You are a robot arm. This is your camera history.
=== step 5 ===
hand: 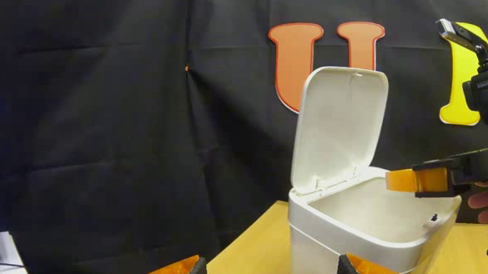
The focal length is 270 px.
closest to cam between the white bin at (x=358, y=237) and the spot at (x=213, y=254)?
The white bin at (x=358, y=237)
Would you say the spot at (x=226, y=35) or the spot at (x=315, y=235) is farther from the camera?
The spot at (x=226, y=35)
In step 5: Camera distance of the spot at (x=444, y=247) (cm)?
About 46.7 centimeters
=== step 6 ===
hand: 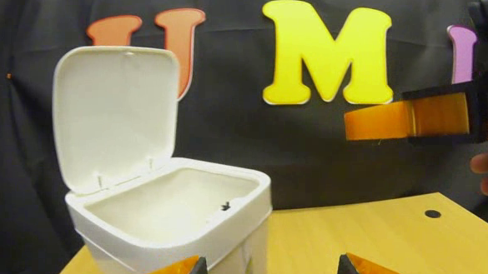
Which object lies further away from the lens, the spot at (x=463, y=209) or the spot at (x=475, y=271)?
The spot at (x=463, y=209)
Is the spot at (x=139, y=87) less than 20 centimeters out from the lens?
No
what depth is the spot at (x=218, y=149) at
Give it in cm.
About 64.9 centimeters
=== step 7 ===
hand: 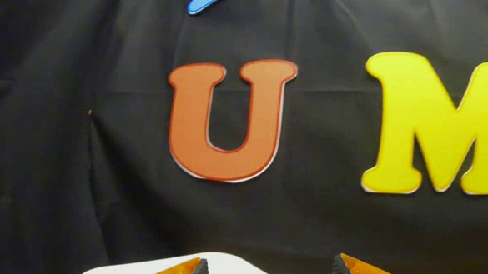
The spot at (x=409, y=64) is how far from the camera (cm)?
About 41.8 centimeters
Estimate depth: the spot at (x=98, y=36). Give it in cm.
About 69.8 centimeters
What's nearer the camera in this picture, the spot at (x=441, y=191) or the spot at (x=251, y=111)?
The spot at (x=441, y=191)
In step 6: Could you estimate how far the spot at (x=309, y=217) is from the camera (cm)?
About 65.9 centimeters
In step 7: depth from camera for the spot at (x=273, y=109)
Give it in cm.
About 52.3 centimeters
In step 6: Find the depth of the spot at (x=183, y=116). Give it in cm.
About 62.8 centimeters
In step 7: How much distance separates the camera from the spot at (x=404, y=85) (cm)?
About 42.0 centimeters
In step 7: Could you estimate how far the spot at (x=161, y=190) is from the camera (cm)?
About 62.0 centimeters
